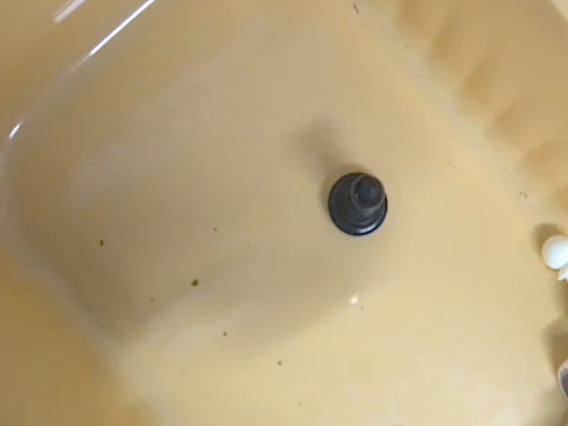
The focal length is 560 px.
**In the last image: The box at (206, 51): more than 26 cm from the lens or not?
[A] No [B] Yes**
[A]

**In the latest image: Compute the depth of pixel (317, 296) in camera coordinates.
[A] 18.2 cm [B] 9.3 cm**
[A]

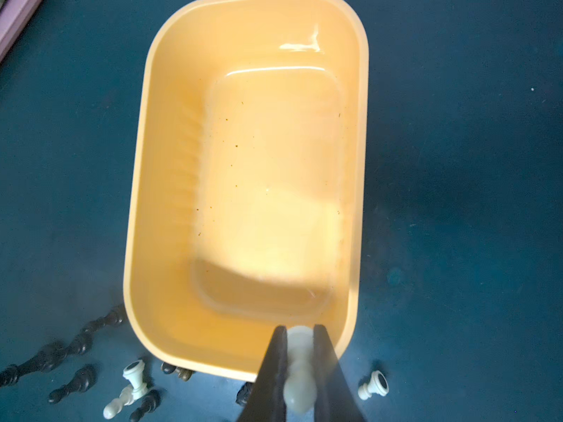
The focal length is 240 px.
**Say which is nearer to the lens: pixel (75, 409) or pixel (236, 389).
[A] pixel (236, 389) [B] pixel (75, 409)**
[A]

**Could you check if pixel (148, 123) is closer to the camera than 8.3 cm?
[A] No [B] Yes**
[A]

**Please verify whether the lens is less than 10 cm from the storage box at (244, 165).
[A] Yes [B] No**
[B]

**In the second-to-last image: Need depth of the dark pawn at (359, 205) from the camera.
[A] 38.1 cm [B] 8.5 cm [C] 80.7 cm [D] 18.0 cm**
[D]

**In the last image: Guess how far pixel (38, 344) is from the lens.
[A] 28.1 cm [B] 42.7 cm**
[A]

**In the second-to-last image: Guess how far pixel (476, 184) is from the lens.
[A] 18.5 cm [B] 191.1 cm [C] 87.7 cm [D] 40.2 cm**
[A]

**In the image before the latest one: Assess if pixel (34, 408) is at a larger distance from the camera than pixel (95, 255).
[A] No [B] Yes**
[A]

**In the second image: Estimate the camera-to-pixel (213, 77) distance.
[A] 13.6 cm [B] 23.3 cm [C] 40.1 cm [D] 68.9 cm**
[B]

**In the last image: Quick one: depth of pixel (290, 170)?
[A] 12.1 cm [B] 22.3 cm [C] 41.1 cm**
[B]

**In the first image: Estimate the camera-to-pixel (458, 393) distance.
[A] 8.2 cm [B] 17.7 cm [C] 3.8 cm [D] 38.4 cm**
[B]

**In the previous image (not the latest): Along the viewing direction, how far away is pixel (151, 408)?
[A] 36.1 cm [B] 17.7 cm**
[B]

